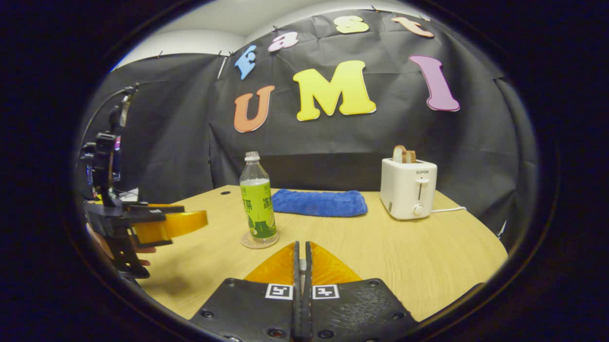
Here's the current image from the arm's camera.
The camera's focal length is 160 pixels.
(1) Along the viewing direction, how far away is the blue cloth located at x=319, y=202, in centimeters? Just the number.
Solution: 49.4
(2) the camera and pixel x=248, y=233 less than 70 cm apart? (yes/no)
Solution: Yes
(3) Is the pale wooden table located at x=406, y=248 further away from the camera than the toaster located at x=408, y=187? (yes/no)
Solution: No
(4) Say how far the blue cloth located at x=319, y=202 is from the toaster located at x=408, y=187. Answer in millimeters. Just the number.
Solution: 281
